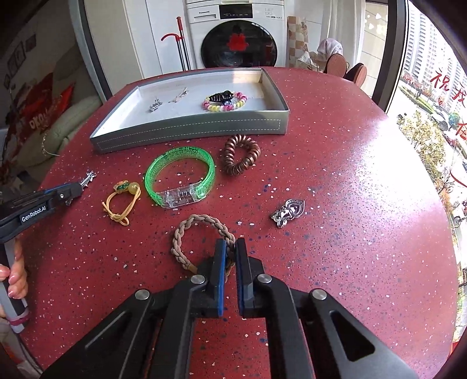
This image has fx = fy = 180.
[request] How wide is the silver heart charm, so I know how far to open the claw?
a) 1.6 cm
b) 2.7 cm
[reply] a
